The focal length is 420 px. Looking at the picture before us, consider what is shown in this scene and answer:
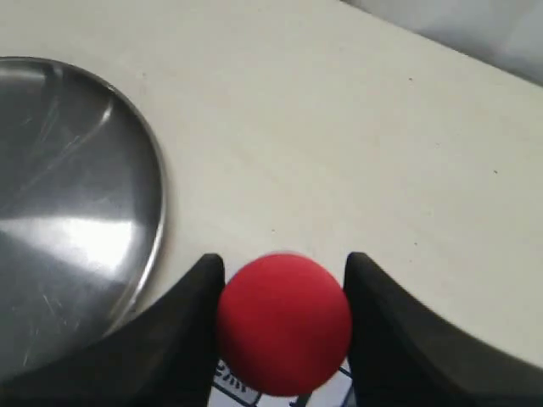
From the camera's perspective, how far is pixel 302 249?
0.29 metres

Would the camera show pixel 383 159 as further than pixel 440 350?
Yes

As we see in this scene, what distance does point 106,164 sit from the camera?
1.022ft

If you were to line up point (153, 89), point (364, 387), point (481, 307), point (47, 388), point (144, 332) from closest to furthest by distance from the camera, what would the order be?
point (47, 388), point (144, 332), point (364, 387), point (481, 307), point (153, 89)

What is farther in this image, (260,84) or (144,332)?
(260,84)

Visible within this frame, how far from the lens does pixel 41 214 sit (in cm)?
30.0

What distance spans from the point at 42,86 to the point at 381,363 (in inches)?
13.37

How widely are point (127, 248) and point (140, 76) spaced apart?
0.14m

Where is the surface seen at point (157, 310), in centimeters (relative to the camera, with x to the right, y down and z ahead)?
(-2.3, 2.5, 8.4)

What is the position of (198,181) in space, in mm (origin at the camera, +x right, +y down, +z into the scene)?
(-53, -5, 311)

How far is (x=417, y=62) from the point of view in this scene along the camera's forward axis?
34.8 cm

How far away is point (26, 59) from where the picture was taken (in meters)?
0.34

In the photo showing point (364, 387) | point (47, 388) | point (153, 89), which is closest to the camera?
point (47, 388)

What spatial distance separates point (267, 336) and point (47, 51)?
0.35 m

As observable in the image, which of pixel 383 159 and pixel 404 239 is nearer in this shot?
pixel 404 239

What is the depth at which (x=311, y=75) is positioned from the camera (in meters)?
0.34

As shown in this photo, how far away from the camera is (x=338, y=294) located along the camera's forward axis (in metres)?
0.11

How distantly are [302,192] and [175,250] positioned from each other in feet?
0.33

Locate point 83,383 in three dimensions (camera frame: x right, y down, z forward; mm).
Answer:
(-25, 26, 56)

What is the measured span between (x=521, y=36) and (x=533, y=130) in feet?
0.23

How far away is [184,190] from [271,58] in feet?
0.44

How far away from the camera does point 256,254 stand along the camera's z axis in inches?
11.42

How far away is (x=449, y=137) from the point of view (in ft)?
1.06
